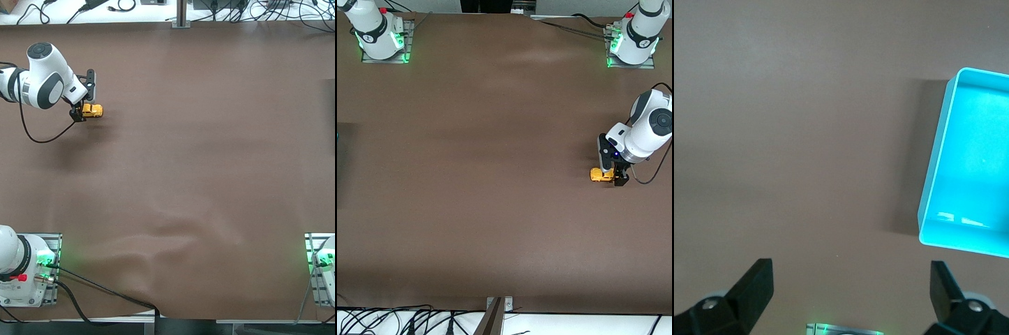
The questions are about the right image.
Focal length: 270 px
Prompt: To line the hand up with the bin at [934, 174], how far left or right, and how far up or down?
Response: Right 12.5 centimeters, up 1.2 centimeters.

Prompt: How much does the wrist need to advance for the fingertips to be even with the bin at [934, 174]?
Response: 31.8 centimeters.

